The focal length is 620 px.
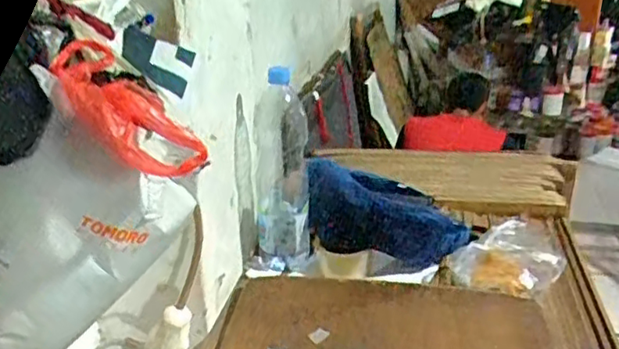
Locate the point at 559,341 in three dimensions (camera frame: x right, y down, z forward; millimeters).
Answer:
(345, 231, 863)

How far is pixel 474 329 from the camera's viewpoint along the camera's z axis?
0.866 meters

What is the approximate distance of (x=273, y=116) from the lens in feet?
3.163

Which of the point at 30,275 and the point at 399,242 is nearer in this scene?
the point at 30,275

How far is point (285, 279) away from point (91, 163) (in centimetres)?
61.0

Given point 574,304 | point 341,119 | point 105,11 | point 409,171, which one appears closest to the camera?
point 105,11

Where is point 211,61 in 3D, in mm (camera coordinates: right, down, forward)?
(-136, -156, 863)

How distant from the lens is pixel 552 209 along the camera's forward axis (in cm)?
130.5

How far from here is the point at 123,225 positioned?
46.4 cm

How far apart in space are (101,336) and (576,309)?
2.293 ft

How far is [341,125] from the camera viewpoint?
9.431ft

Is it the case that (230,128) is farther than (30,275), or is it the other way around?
(230,128)

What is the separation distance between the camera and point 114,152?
427 millimetres

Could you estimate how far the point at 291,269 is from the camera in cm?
104.0

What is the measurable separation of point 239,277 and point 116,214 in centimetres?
58.5

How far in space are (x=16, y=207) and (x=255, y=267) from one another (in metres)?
0.646

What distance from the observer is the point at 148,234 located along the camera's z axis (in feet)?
1.583

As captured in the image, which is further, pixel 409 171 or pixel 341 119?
pixel 341 119

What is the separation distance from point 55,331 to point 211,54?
0.473 meters

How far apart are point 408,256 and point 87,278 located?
657 millimetres

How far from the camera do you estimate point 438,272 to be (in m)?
1.036

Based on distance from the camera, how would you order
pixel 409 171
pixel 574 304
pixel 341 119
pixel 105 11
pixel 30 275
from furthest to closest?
pixel 341 119 → pixel 409 171 → pixel 574 304 → pixel 105 11 → pixel 30 275

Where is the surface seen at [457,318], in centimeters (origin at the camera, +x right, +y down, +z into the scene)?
(21.0, 20.4, 88.7)
